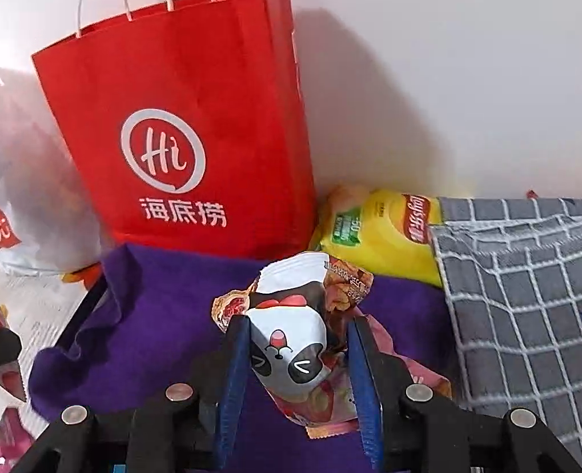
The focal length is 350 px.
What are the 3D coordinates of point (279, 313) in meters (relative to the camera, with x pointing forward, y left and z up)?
(0.112, 0.004, -0.025)

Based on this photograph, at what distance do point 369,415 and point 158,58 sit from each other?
0.809 ft

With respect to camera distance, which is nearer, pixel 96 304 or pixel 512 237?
pixel 512 237

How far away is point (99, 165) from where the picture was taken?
0.302m

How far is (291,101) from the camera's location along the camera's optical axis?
0.258 meters

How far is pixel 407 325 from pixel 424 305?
2.2cm

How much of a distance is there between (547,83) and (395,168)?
0.204 m

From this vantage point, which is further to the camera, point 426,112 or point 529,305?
point 426,112

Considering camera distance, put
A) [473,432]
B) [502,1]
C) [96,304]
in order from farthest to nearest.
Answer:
[96,304]
[502,1]
[473,432]

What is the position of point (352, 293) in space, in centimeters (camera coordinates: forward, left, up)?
(12.4, -2.2, -2.1)

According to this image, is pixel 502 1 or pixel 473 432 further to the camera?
pixel 502 1

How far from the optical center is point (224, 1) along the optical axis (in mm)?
177

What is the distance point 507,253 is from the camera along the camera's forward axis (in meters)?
0.296

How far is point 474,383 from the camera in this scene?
0.678ft

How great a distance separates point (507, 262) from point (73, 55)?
0.429 m

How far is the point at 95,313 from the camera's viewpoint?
32.2 cm

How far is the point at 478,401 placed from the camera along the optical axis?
197mm

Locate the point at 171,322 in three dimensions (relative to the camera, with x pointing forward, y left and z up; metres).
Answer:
(0.331, 0.119, -0.086)

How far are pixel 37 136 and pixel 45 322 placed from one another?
0.218 meters

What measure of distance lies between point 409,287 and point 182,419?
0.265m

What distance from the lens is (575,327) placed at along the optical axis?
242 mm

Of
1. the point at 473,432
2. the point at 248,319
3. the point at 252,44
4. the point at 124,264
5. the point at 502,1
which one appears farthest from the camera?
the point at 124,264

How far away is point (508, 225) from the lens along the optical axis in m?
0.307
